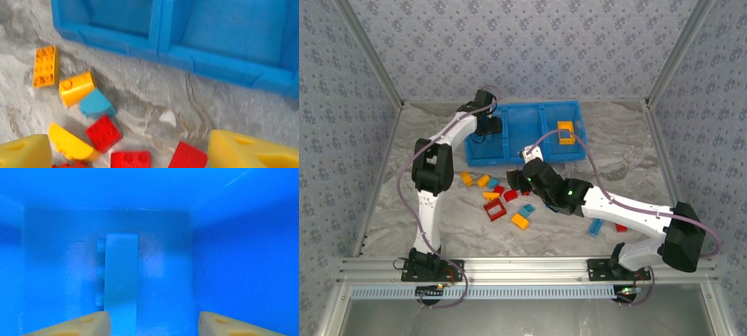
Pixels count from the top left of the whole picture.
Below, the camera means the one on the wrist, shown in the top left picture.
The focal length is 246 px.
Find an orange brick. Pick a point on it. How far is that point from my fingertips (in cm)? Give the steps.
Where the fingertips would meet: at (129, 143), depth ≈ 9.3 cm
Orange brick: at (44, 66), depth ≈ 35.2 cm
Ahead = object depth - fingertip depth = 35.2 - 9.3 = 25.9 cm
Right of the fingertips ≈ -11.8 cm
Down from the fingertips ≈ -1.3 cm
Total distance = √(ahead² + right² + down²) = √(25.9² + (-11.8)² + (-1.3)²) = 28.5 cm
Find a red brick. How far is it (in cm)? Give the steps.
Location: (102, 133)
Opposite edges: (94, 123), (112, 145)
Size in the image = √((112 - 94)² + (145 - 123)²) = 28 px
Physical size ≈ 3.4 cm
Distance = focal length × physical size / size in the image = 246 × 3.4 / 28 = 29.9 cm
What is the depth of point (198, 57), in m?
0.27
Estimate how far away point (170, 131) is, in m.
0.29
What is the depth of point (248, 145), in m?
0.08
